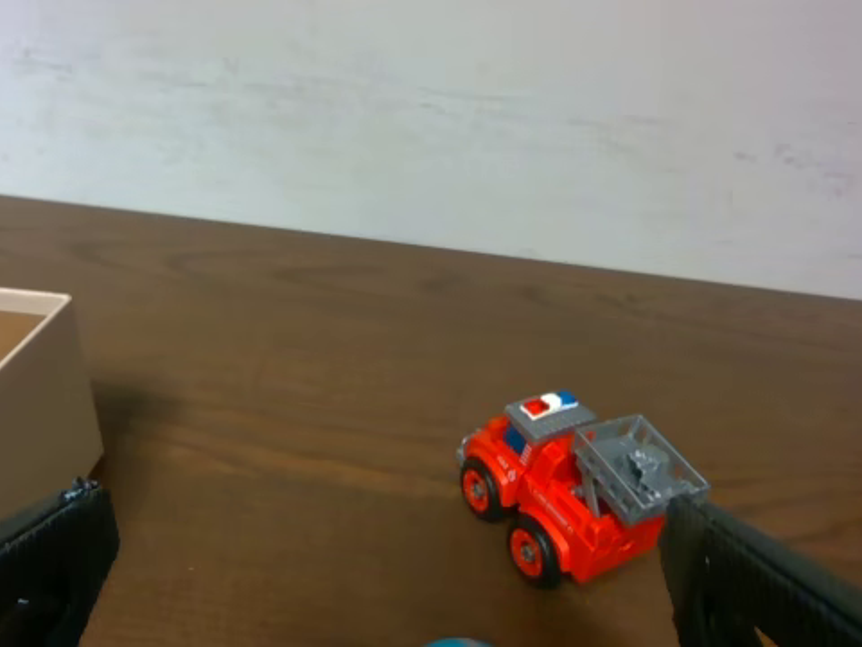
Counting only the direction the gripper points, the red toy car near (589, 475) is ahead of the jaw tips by one hundred twenty-nine millimetres.
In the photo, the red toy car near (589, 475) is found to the right of the gripper.
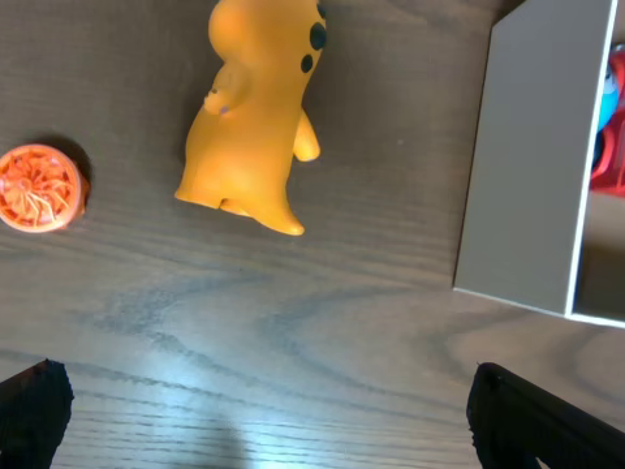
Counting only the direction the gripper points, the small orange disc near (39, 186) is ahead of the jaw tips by one hundred sixty-two millimetres.
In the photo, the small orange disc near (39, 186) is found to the left of the gripper.
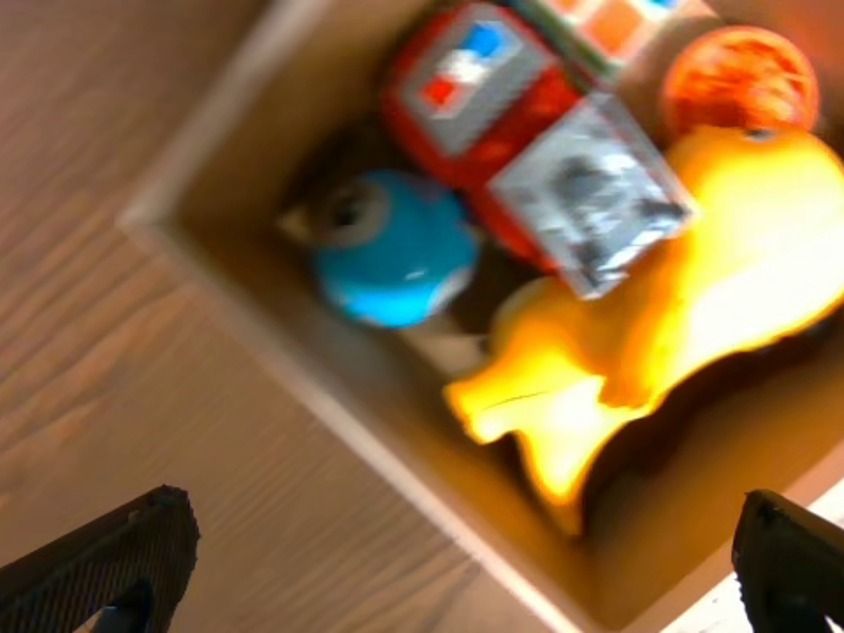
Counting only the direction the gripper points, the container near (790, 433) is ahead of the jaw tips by sixty-eight millimetres.
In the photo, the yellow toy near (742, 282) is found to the right of the gripper.
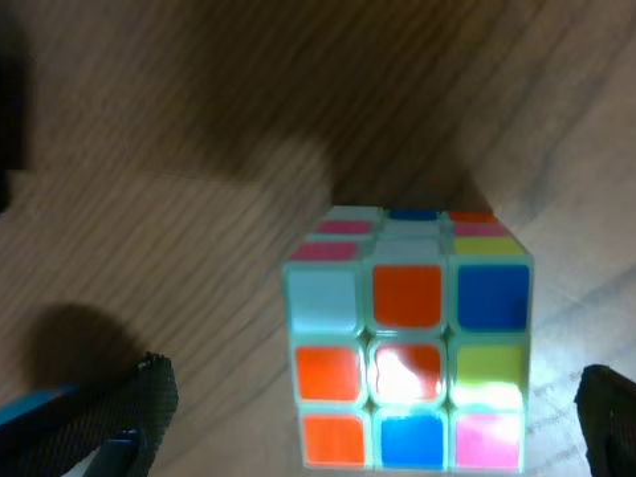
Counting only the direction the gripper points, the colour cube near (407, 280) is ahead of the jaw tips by nine millimetres.
